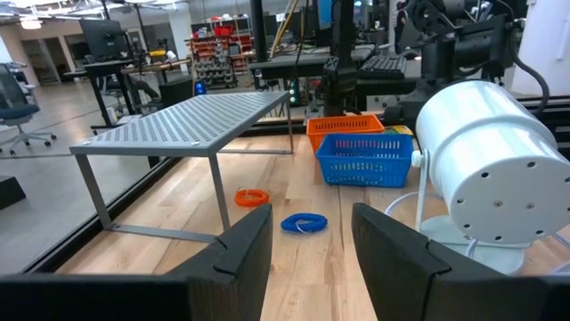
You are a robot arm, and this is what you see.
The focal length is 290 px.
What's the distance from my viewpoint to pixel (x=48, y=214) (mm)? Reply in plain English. The camera is separated from pixel (x=48, y=214) by 2160 mm.
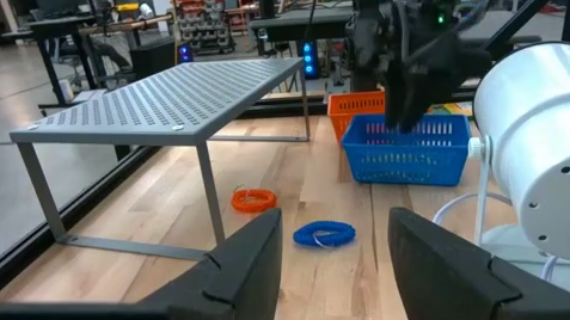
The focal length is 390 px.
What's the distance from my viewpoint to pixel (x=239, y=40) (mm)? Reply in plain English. The camera is separated from pixel (x=239, y=40) by 4307 mm.
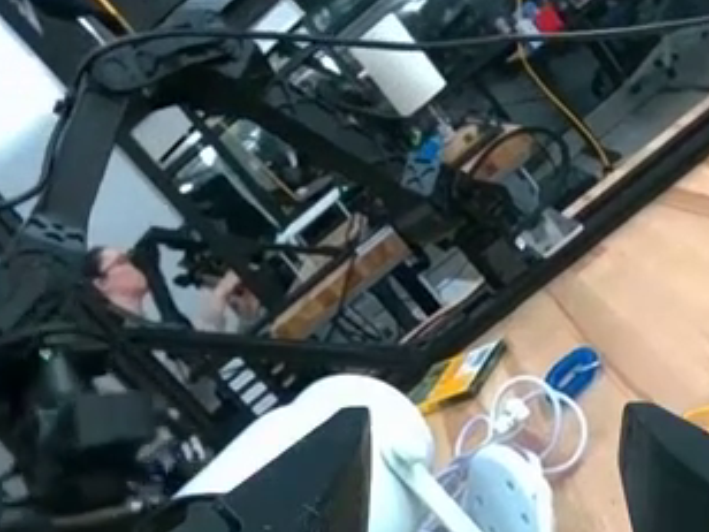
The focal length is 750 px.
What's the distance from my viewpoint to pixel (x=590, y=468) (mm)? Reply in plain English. The camera is separated from pixel (x=590, y=468) by 431 mm.
